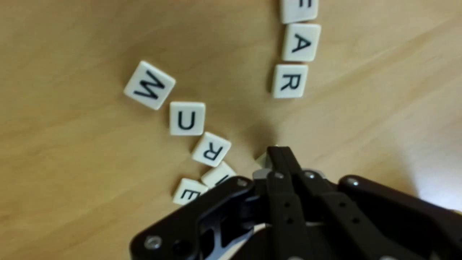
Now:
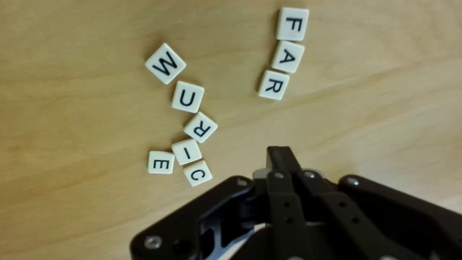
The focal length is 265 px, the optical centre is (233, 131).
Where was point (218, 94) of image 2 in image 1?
[223, 107]
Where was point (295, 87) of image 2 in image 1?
[317, 76]
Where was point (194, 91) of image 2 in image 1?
[193, 111]
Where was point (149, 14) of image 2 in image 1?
[114, 29]
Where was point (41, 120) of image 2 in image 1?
[23, 182]
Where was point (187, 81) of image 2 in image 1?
[181, 101]
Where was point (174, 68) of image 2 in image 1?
[161, 88]
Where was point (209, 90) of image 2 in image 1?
[211, 104]
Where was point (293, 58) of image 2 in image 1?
[308, 43]
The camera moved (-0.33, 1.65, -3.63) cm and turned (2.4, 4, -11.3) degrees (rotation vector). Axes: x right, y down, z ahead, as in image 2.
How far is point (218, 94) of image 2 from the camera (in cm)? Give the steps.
Match in image 1: (223, 107)
Lens distortion: small
With the camera's turn undone = (223, 107) rotated by (-2.4, -4, 11.3) degrees = (208, 115)
Disparity in y = 115 - 94 = 21 px
Pixels from centre = 115 - 131 = -16 px
Depth = (focal length · move down - pixels from centre · move ahead) / disparity = (265 · 1.65 - (-16) · (-3.63)) / 21 = (437.25 - 58.08) / 21 = 379.17 / 21 = 18.1 cm
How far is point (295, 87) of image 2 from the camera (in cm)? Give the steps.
Match in image 1: (317, 76)
Lens distortion: small
With the camera's turn undone = (317, 76) rotated by (-2.4, -4, 11.3) degrees = (304, 104)
Disparity in y = 104 - 87 = 17 px
Pixels from centre = 104 - 131 = -27 px
Depth = (focal length · move down - pixels from centre · move ahead) / disparity = (265 · 1.65 - (-27) · (-3.63)) / 17 = (437.25 - 98.01) / 17 = 339.24 / 17 = 20.0 cm
